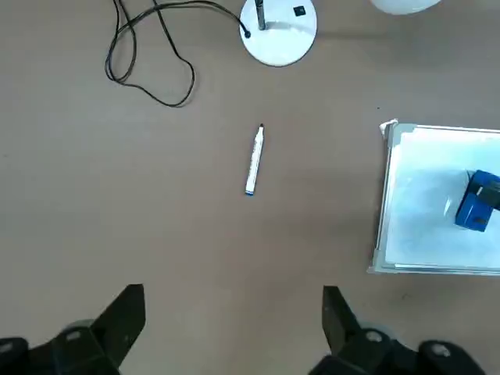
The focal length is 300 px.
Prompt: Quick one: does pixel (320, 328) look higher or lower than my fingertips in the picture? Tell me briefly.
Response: In the picture, pixel (320, 328) appears lower than the fingertips.

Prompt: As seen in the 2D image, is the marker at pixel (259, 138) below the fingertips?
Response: No.

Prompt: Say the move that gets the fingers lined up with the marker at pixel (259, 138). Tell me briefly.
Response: About 17 millimetres to the right and 97 millimetres up.

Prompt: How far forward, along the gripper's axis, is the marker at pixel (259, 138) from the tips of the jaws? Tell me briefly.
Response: Around 431 millimetres forward.

